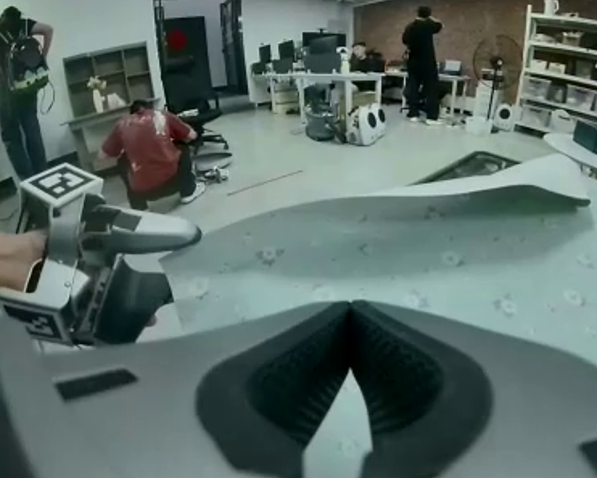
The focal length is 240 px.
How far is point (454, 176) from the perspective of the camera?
0.408 meters

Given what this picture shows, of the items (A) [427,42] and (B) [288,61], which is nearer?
(A) [427,42]

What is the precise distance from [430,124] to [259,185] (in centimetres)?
285.5

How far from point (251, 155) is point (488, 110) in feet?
11.264

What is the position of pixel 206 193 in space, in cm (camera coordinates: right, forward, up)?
(-72.9, 189.4, 33.1)

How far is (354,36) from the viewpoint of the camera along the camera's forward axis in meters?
4.931

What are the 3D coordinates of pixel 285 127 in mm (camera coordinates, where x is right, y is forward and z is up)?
(-230, 3296, 1585)

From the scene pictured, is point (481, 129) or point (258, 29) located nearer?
point (481, 129)

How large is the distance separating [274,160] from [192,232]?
2.249 meters

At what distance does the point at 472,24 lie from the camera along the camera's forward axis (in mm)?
2532

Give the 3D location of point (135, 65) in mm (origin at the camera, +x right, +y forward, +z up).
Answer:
(-1755, 1914, 1610)

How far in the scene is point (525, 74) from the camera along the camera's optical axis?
203.6 cm

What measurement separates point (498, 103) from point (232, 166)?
13.522 ft

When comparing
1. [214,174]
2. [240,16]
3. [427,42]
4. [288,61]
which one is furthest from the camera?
[240,16]

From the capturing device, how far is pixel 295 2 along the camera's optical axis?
393.4cm

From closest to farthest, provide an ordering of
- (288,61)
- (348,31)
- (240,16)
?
(288,61)
(240,16)
(348,31)

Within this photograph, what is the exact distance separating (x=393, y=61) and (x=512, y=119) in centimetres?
317.9

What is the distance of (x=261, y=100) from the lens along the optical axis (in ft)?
16.540

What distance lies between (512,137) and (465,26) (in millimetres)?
2522

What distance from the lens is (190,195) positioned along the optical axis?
183.4 centimetres

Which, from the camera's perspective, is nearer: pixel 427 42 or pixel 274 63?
pixel 427 42

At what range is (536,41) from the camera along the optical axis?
1622 mm

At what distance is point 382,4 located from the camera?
3800mm
